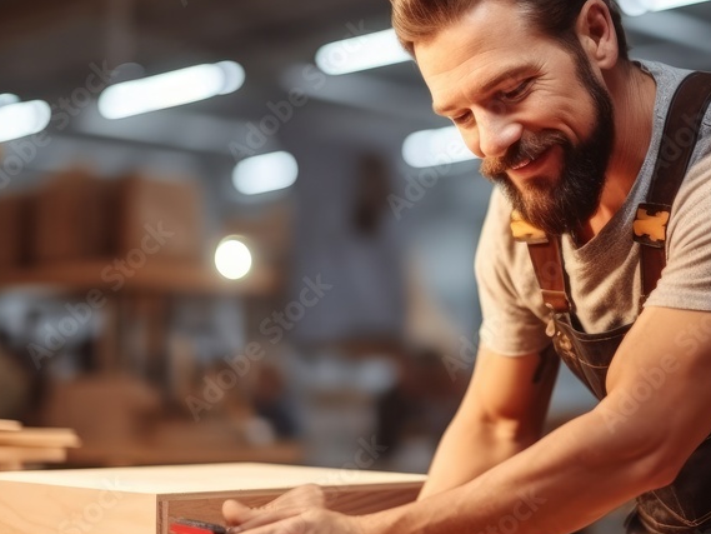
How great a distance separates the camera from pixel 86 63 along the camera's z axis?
7049mm

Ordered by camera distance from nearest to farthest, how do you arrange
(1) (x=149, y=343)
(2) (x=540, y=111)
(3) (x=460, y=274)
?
(2) (x=540, y=111) < (1) (x=149, y=343) < (3) (x=460, y=274)

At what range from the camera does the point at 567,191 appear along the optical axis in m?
1.50

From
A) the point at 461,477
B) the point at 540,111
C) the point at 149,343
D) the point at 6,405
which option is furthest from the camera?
the point at 149,343

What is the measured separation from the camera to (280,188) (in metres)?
6.34

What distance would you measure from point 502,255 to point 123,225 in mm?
2467

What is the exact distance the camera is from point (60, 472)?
1.75 m

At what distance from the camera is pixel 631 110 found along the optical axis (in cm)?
154

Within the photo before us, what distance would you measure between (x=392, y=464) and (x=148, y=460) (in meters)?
1.87

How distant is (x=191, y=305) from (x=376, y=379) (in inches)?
40.8

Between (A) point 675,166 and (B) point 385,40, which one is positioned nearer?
(A) point 675,166

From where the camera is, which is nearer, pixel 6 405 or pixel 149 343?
pixel 6 405

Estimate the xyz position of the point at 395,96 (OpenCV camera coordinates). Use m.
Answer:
(0.22, -0.95, 6.26)

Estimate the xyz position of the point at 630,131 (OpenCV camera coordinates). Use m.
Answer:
(0.38, -0.19, 1.53)

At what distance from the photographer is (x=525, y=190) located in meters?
1.54

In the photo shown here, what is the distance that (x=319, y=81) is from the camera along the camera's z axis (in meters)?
6.51

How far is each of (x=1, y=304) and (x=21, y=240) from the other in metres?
1.72

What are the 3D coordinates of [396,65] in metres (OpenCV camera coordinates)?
(0.23, -1.11, 6.18)

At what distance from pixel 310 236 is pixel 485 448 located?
12.4ft

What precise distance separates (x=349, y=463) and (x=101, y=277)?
2148 millimetres

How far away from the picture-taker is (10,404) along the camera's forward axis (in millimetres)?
3642

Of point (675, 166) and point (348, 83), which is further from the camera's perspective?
point (348, 83)

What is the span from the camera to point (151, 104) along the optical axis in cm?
673
